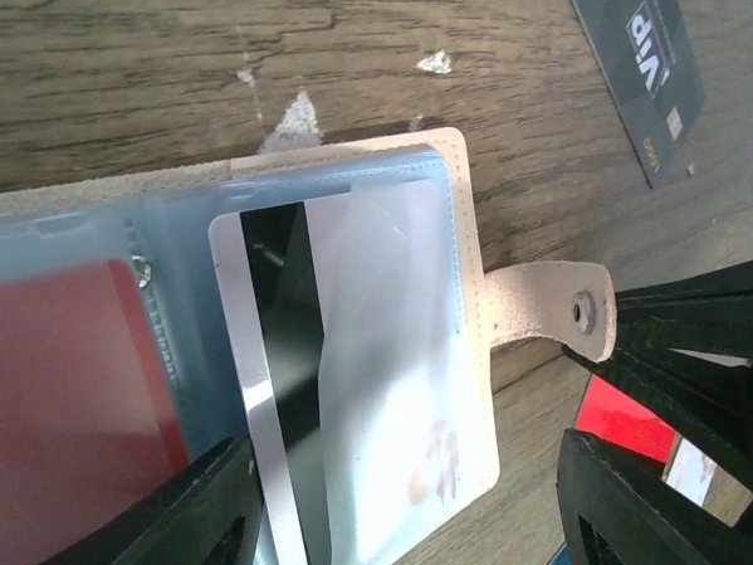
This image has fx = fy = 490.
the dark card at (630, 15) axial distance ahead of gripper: 11.5 centimetres
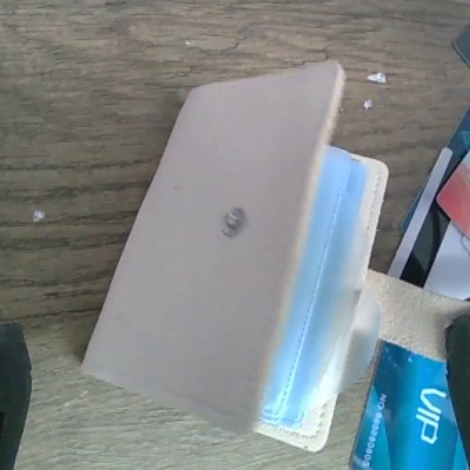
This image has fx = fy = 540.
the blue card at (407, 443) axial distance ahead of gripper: 7.5 centimetres
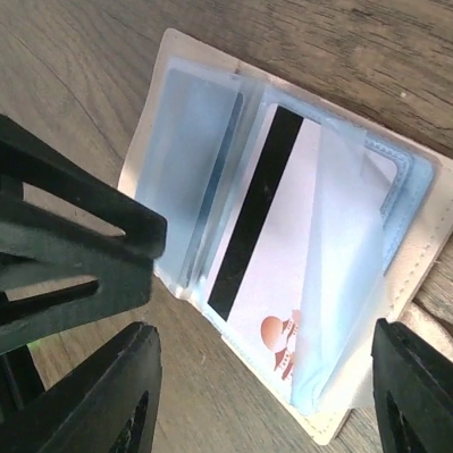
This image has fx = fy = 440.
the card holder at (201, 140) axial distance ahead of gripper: 10.3 centimetres
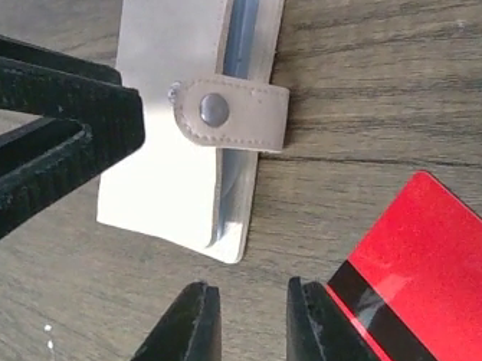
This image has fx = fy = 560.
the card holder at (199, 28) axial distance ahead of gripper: 12.1 centimetres
